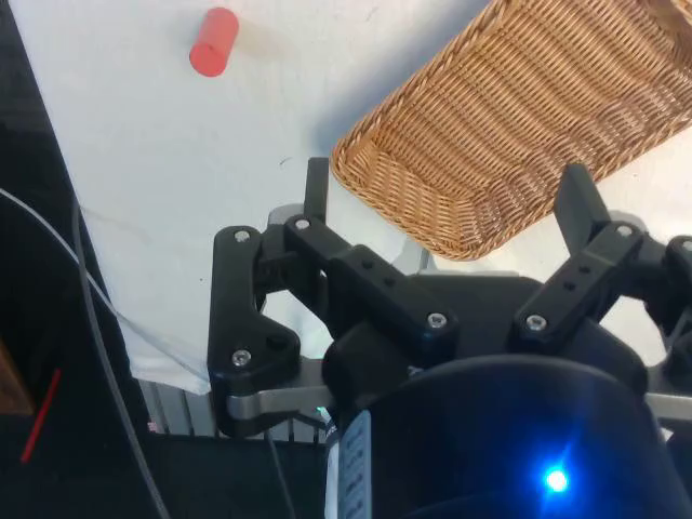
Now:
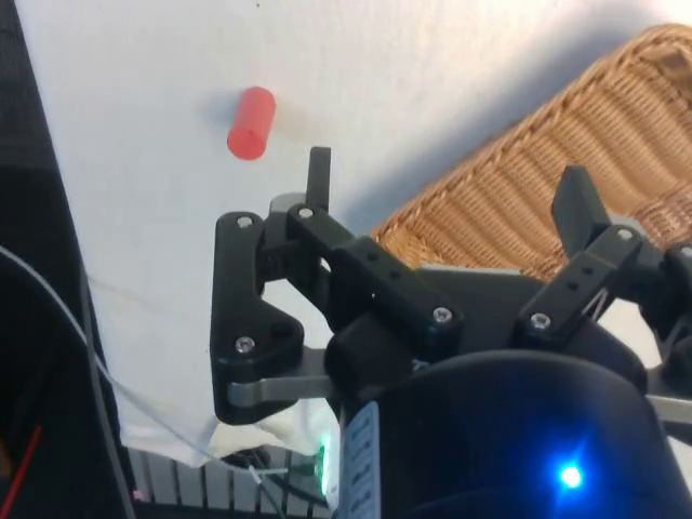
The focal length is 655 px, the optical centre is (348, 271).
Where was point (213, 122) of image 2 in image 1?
[181, 46]
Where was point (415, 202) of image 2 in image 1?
[375, 111]
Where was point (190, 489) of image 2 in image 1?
[201, 419]
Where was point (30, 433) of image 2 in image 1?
[50, 375]
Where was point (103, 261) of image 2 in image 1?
[94, 193]
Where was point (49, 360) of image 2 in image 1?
[64, 308]
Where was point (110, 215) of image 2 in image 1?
[96, 146]
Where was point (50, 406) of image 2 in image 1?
[67, 350]
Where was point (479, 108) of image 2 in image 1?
[434, 16]
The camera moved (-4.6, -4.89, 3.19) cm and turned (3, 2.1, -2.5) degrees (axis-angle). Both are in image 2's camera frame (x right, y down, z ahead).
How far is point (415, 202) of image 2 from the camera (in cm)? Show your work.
Match in image 1: (375, 111)
Lens distortion: small
Corrected for the turn = (375, 111) rotated by (-3, -2.1, 2.5) degrees = (357, 148)
Parallax in x = 357 - 415 = -58 px
Pixels from centre = 357 - 348 = 9 px
Depth = (focal length * move right - pixels from centre * move ahead) / parallax = (655 * (-4.6) - 9 * 3.19) / (-58) = (-3013 - 28.71) / (-58) = -3041.71 / (-58) = 52.4 cm
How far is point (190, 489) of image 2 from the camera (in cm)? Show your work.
Match in image 1: (201, 419)
Lens distortion: small
Corrected for the turn = (201, 419) rotated by (-3, -2.1, 2.5) degrees = (166, 450)
Parallax in y = 450 - 489 = -39 px
Pixels from centre = 450 - 271 = 179 px
Depth = (focal length * move down - pixels from centre * move ahead) / parallax = (655 * (-4.89) - 179 * 3.19) / (-39) = (-3202.95 - 571.01) / (-39) = -3773.96 / (-39) = 96.8 cm
